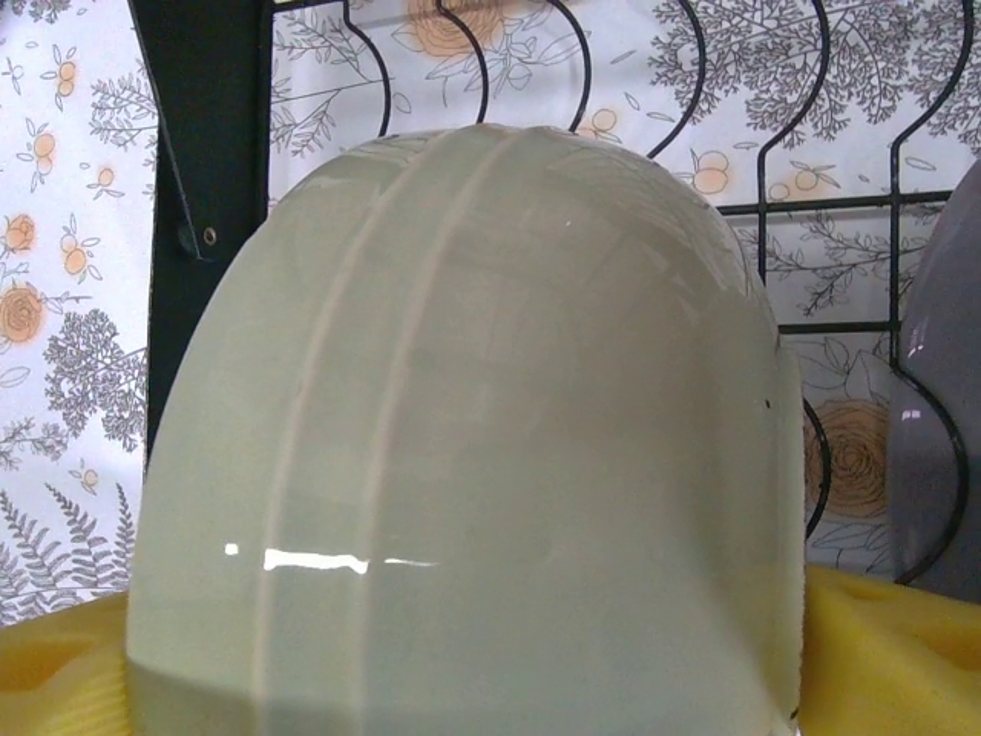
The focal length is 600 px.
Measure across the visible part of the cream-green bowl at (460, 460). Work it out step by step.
True size ~ 8.0 cm
Edge pixels: (160, 430), (800, 430)
Size in pixels = 800 - 160 = 640 px
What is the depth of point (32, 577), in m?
0.28
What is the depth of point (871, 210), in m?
0.19
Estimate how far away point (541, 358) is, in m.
0.06
